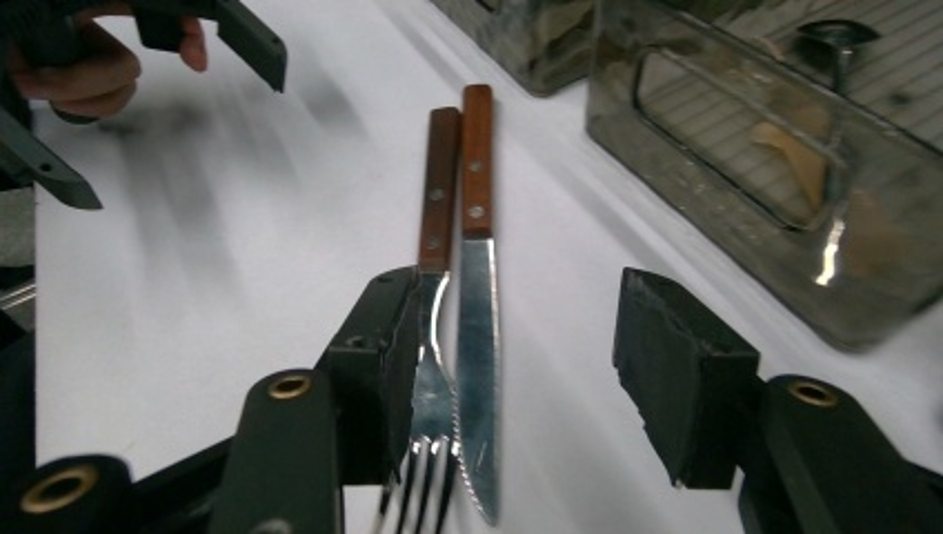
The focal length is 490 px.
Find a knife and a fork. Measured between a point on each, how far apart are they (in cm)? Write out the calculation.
Knife: pixel (479, 339), depth ≈ 17.7 cm
Fork: pixel (434, 448), depth ≈ 15.8 cm
Difference in the image plane ≈ 3.6 cm
Depth difference = 17.7 − 15.8 = 1.9 cm
Distance = √(difference in the image plane² + depth difference²) = √(3.6² + 1.9²) = 4.1 cm
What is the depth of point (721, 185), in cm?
17.4
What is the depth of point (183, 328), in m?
0.20
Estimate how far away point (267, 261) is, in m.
0.22
